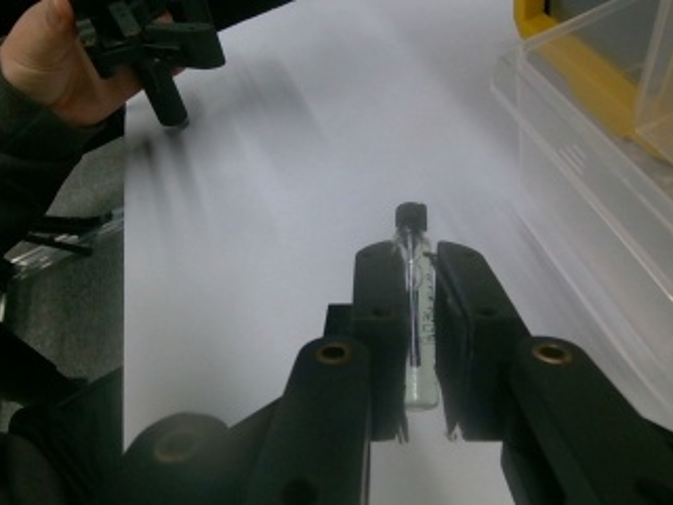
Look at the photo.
Q1. Using depth, how far is the surface at [667, 421] from the surface at [470, 365]?
Options: 16 centimetres | 31 centimetres | 58 centimetres
A1. 16 centimetres

Q2. Camera distance of the surface at [64, 213]?
Options: 238 centimetres | 559 centimetres | 155 centimetres | 365 centimetres
A2. 155 centimetres

Q3. Say how far the surface at [287, 285] is from the surface at [329, 253].
Options: 6 centimetres | 3 centimetres
A3. 3 centimetres

Q4. the depth at the surface at [251, 243]?
Options: 30 centimetres | 65 centimetres
A4. 30 centimetres

Q5. camera to the surface at [667, 421] distance pls
Options: 18 centimetres | 44 centimetres | 28 centimetres
A5. 18 centimetres

Q6. Of the surface at [329, 253] and the surface at [470, 365], which lies nearer to the camera?
Options: the surface at [470, 365] | the surface at [329, 253]
A6. the surface at [470, 365]

Q7. Of the surface at [287, 285] and the surface at [89, 274], is the latter farther from the camera?
Options: Yes | No
A7. Yes

